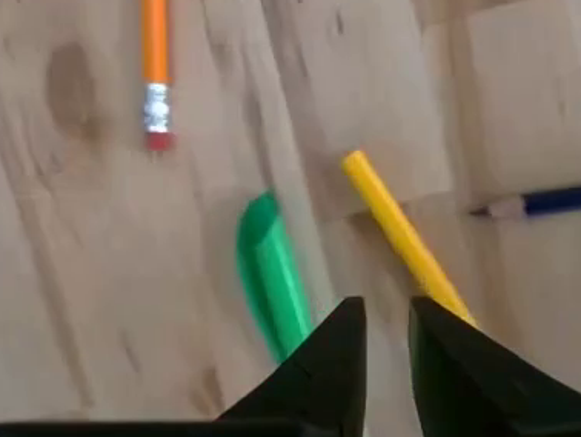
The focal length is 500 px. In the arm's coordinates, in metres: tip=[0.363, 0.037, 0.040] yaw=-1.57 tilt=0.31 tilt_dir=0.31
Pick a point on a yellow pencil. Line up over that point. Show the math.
Yellow pencil: at (391, 217)
Going straight down, the gripper lands at: (392, 280)
Gap right in the picture ≈ -0.001 m
Gap up in the picture ≈ 0.020 m
Picture right, in the arm's axes = (cos(yaw), sin(yaw)) = (cos(-1.57), sin(-1.57)) = (0.001, -1.000)
Picture up, in the arm's axes = (-sin(yaw), cos(yaw)) = (1.000, 0.001)
Move = gap right × picture right + gap up × picture up = -0.001 × (0.001, -1.000) + 0.020 × (1.000, 0.001) = (0.020, 0.001) m
Target = tip + move = (0.363, 0.037) + (0.020, 0.001) = (0.383, 0.038) m
Length of the move = √(0.020² + 0.001²) = 0.02002 m
Already lined up (within 0.02 m)? 0.02002 ≥ 0.02, so no
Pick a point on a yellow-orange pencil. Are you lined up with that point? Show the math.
Yellow-orange pencil: at (162, 122)
Going straight down, the gripper lands at: (392, 280)
Gap right in the picture ≈ -0.070 m
Gap up in the picture ≈ 0.049 m
Picture right, in the arm's axes = (cos(yaw), sin(yaw)) = (cos(-1.57), sin(-1.57)) = (0.001, -1.000)
Picture up, in the arm's axes = (-sin(yaw), cos(yaw)) = (1.000, 0.001)
Move = gap right × picture right + gap up × picture up = -0.070 × (0.001, -1.000) + 0.049 × (1.000, 0.001) = (0.049, 0.070) m
Target = tip + move = (0.363, 0.037) + (0.049, 0.070) = (0.412, 0.107) m
Length of the move = √(0.049² + 0.070²) = 0.085 m
Lined up (within 0.02 m)? 0.085 ≥ 0.02, so no
